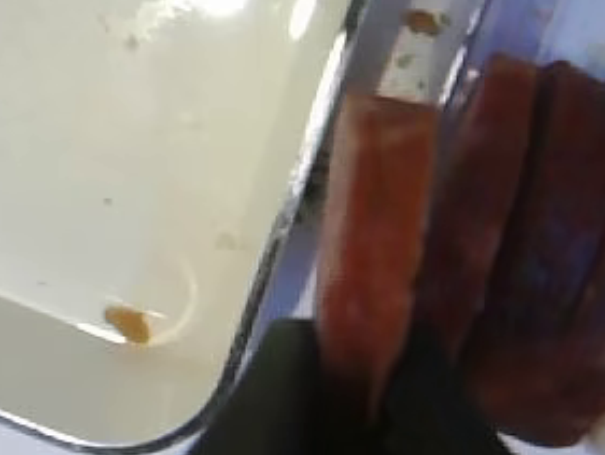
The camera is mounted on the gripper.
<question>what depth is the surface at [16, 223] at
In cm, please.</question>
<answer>about 23.0 centimetres</answer>
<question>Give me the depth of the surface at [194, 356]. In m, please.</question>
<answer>about 0.229 metres</answer>
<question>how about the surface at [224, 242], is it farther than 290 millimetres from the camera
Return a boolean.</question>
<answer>false</answer>
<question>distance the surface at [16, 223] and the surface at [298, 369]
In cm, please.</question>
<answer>about 13.9 centimetres</answer>
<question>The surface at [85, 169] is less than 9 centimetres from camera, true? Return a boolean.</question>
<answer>false</answer>
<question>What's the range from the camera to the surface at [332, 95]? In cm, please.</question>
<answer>about 18.0 centimetres</answer>
